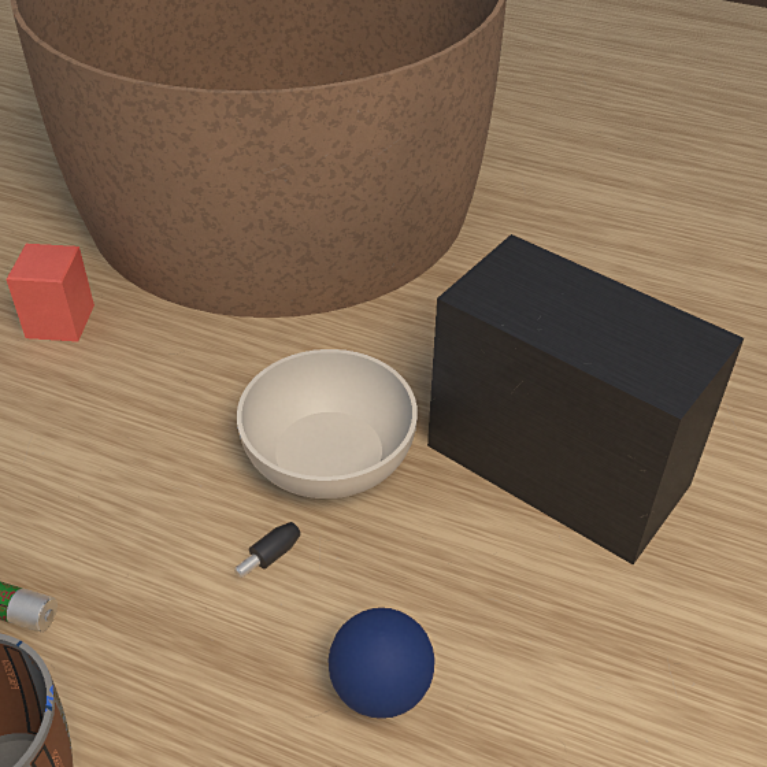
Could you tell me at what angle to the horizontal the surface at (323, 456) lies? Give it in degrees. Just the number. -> 0
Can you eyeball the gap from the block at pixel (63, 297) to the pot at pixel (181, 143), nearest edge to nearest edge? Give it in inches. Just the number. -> 0.8
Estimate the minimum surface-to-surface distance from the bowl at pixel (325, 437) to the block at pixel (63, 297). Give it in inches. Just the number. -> 4.5
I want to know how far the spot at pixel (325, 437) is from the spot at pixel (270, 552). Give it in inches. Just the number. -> 2.9
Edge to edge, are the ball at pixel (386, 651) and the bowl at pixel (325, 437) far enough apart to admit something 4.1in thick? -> no
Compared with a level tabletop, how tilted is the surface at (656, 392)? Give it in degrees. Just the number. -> 0
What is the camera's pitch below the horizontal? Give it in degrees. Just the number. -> 45
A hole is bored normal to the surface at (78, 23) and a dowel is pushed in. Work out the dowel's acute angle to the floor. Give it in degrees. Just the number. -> 2
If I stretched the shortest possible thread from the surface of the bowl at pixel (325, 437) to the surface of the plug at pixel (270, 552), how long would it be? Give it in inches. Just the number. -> 0.5
